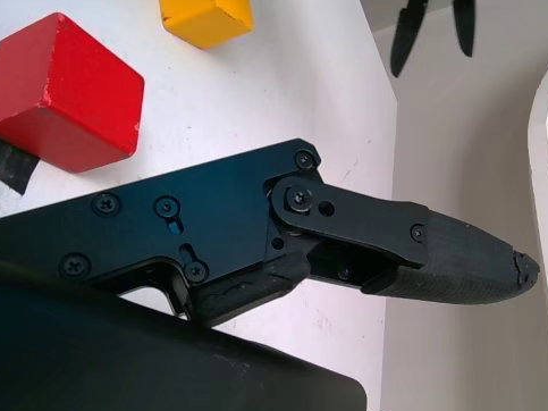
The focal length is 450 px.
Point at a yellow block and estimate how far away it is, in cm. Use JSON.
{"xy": [205, 19], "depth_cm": 32.1}
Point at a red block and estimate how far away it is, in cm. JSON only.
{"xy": [62, 94], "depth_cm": 19.1}
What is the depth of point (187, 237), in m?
0.08
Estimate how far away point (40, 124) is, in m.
0.20
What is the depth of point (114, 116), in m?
0.22
